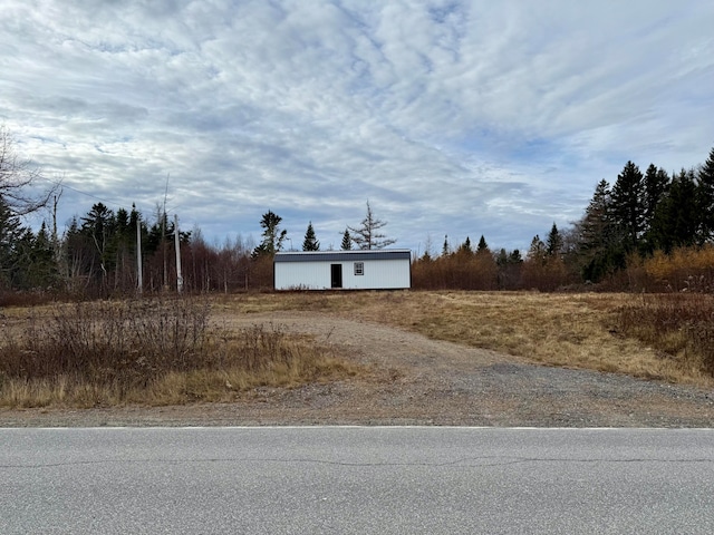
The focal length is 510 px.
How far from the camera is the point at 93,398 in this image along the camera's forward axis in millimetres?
8625

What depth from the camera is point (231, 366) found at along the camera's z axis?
1050 centimetres

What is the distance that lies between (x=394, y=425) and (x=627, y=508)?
333cm

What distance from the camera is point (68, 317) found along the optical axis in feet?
37.4

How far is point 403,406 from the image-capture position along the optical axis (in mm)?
8258

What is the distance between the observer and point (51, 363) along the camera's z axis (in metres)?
10.2

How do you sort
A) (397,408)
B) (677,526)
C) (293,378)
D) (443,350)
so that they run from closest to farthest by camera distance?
(677,526)
(397,408)
(293,378)
(443,350)

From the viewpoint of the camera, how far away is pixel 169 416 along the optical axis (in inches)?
301

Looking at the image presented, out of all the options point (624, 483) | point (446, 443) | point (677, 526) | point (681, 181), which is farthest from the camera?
point (681, 181)

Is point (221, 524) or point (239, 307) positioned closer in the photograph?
point (221, 524)

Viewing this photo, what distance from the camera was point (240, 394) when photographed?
9.16 m

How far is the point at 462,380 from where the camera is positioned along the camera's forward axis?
34.3 ft

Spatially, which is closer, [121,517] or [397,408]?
[121,517]

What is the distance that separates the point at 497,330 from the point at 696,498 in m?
14.0

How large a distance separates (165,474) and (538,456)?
3.71 m

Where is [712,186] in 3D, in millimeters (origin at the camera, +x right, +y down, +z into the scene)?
(34330, -7815, 49688)

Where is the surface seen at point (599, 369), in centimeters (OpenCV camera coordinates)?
(573, 241, 1214)

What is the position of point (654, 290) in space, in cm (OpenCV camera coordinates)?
(2164, 166, 3744)

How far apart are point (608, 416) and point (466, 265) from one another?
4657cm

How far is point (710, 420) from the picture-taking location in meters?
7.27

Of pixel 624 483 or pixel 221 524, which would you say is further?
pixel 624 483

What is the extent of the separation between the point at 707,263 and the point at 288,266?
1200 inches

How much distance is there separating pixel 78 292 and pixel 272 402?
6749 mm
